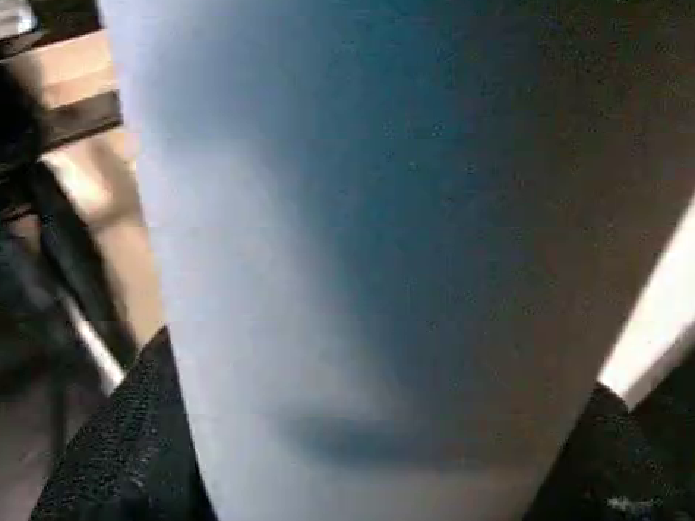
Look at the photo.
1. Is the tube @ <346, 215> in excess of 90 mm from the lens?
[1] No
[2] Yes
1
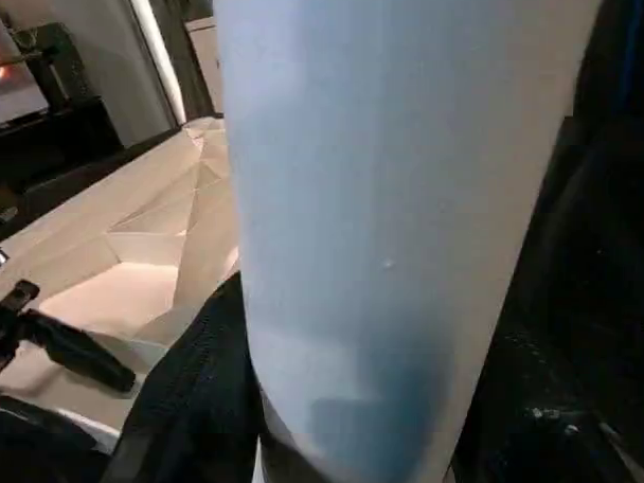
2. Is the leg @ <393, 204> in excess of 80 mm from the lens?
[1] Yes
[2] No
2
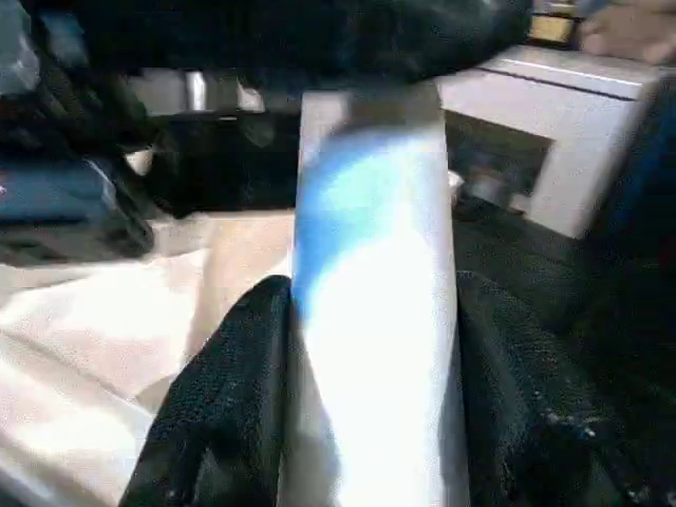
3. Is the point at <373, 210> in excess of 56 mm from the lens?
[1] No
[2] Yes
2
